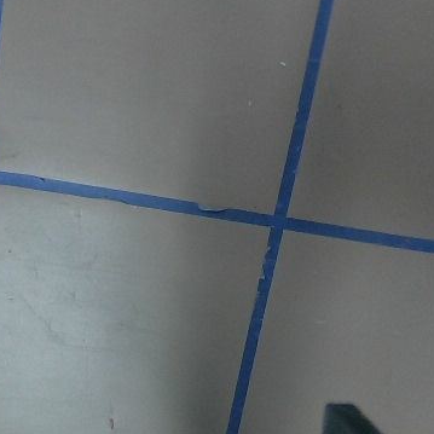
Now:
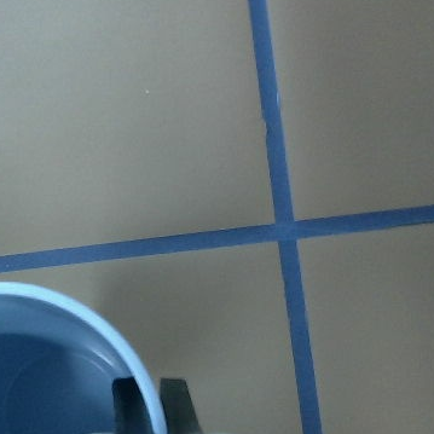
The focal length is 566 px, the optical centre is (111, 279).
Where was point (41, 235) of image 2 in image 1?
out of view
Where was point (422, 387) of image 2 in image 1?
[402, 33]
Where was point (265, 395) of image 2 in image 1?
[295, 13]
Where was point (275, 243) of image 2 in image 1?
out of view
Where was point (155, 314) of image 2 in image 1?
out of view
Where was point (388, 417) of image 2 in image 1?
[372, 49]
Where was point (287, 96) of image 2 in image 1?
out of view
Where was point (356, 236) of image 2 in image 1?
out of view
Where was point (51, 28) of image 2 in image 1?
out of view
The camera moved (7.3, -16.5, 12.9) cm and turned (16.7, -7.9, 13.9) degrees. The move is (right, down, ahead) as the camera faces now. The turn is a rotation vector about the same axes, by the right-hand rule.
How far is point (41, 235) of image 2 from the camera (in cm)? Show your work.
Same point in image 1: out of view, so can't triangulate
Depth ~ 32.7 cm
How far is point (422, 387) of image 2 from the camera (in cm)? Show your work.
Same point in image 1: (402, 33)
Lens distortion: small
Without the rotation = (402, 33) rotated by (-16.7, 7.9, -13.9) degrees = (424, 131)
Disparity in y = 131 - 387 = -256 px
Pixels from centre = 131 - 279 = -148 px
Depth = (focal length * move down - pixels from centre * move ahead) / disparity = (566 * (-16.5) - (-148) * 12.9) / (-256) = (-9339 - (-1909.2)) / (-256) = -7429.8 / (-256) = 29.0 cm
